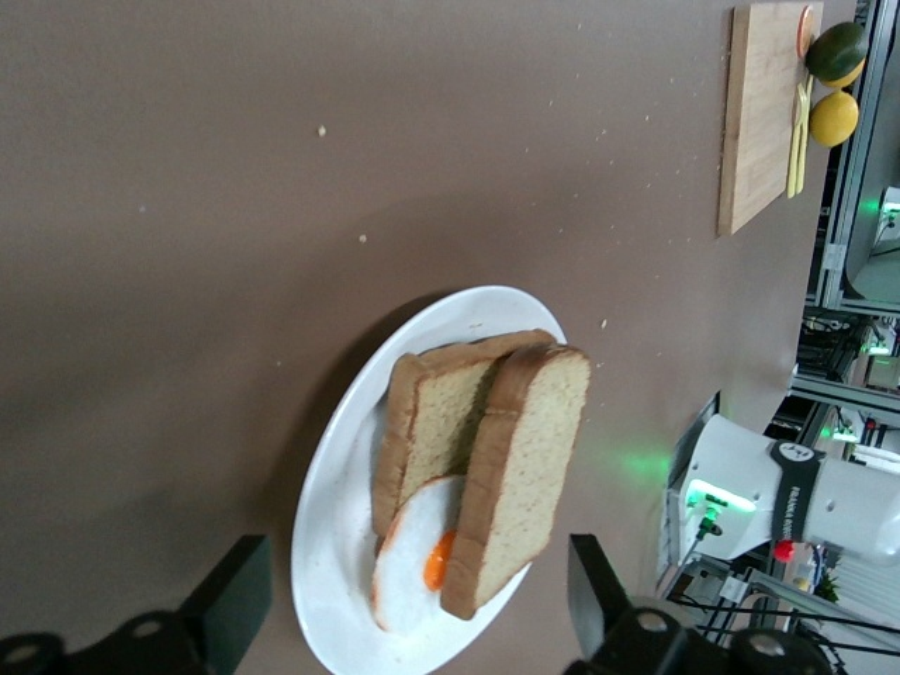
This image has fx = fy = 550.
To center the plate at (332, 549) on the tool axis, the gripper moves 4.9 centimeters to the left and 4.7 centimeters down.
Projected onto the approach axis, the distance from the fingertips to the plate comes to 9.7 centimeters.
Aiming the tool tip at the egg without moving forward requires 1.3 centimeters to the left and 6.5 centimeters down.
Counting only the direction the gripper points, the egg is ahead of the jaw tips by 11.9 centimeters.
